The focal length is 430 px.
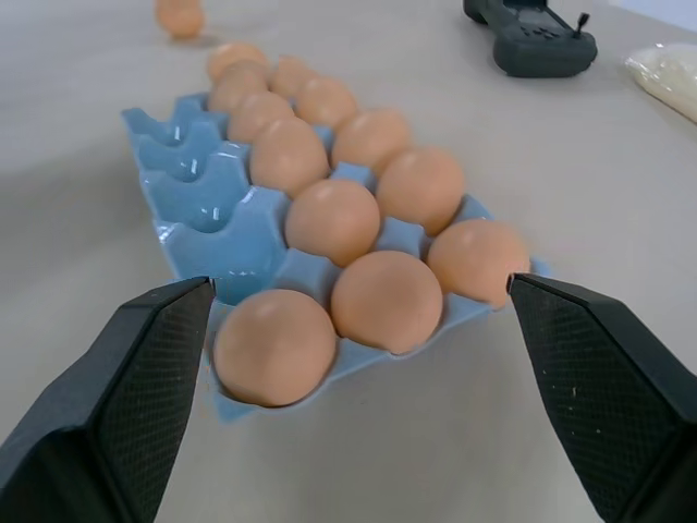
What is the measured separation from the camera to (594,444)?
0.216 feet

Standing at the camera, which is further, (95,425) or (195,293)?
(195,293)

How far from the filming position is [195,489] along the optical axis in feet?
0.267

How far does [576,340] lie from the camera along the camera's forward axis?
0.072m

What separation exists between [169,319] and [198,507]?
0.121 feet

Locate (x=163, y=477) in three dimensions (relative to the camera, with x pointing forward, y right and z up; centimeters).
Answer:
(6.8, -2.9, -3.4)

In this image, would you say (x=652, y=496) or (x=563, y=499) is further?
(x=563, y=499)

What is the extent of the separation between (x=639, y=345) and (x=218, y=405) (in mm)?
65

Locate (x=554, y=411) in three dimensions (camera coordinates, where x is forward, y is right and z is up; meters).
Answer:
(0.078, 0.039, -0.027)

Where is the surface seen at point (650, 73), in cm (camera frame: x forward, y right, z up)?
(25.6, 18.5, 11.4)

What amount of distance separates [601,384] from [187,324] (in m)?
0.071

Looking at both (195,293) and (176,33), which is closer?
(195,293)

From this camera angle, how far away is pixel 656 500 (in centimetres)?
5.5

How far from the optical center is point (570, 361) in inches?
2.89

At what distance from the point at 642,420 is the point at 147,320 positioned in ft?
0.233

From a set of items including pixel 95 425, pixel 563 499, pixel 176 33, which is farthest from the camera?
pixel 176 33

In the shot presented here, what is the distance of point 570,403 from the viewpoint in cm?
7.3

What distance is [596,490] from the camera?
0.216 feet

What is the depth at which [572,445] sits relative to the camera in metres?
0.072

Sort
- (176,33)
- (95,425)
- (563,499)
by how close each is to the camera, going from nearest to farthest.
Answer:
(95,425)
(563,499)
(176,33)

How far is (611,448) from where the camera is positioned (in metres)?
0.062

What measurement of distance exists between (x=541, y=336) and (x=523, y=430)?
20 mm
